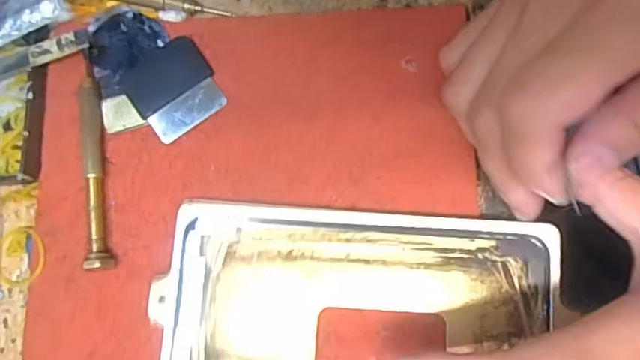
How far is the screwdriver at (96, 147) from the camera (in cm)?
25.1
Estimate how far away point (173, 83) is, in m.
0.254
